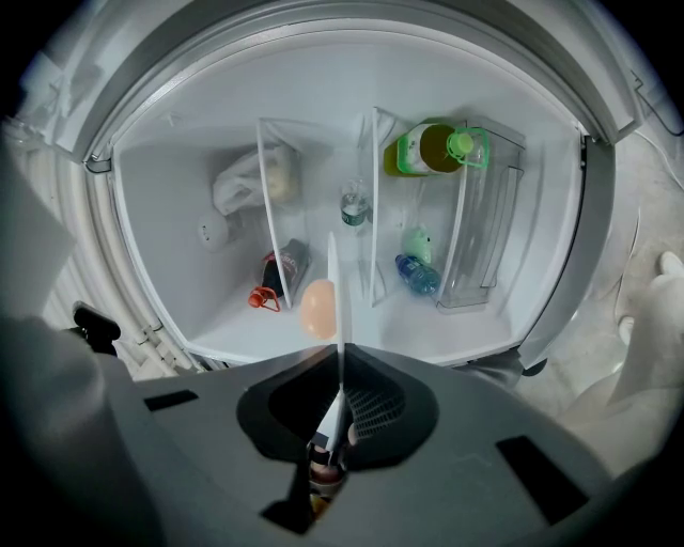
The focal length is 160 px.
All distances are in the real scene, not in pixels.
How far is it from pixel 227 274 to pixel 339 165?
48.9 centimetres

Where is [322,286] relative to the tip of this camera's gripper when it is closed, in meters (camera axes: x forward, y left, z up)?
(0.039, 0.012, 0.038)

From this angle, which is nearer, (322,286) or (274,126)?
(322,286)

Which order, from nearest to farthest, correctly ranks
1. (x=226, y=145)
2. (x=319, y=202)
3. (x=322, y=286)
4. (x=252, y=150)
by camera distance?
1. (x=322, y=286)
2. (x=226, y=145)
3. (x=252, y=150)
4. (x=319, y=202)

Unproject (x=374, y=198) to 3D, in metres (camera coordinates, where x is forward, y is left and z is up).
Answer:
(0.268, -0.056, 0.128)

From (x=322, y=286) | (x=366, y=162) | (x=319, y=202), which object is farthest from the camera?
(x=319, y=202)

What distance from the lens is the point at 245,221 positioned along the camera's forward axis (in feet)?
1.59

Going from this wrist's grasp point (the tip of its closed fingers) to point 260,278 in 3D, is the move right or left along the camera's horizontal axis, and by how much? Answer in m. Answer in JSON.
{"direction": "left", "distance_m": 0.193}

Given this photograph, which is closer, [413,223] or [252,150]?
[252,150]

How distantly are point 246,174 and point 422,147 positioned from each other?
0.39m

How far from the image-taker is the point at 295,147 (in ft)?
1.28

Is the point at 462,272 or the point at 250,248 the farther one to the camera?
the point at 250,248

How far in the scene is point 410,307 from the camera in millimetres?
372

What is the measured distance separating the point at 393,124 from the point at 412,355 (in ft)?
1.51

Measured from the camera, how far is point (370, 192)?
307 mm

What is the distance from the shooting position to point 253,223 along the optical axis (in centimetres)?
53.8

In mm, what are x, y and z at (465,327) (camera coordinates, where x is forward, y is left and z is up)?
(296, -272, -126)

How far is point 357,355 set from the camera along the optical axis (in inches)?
3.48

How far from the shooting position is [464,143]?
0.16 meters

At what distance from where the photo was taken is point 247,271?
1.697 ft

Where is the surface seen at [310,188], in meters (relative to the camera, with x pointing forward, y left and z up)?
(0.508, 0.109, 0.279)

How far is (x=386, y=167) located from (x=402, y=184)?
0.10m

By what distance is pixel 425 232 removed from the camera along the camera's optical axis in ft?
1.29

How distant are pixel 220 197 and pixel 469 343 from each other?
65.9 cm

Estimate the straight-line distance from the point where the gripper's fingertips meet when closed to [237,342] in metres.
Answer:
0.30

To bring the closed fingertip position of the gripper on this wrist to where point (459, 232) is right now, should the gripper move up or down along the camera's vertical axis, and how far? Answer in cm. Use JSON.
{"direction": "up", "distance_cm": 13.0}

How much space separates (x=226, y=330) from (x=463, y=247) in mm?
552
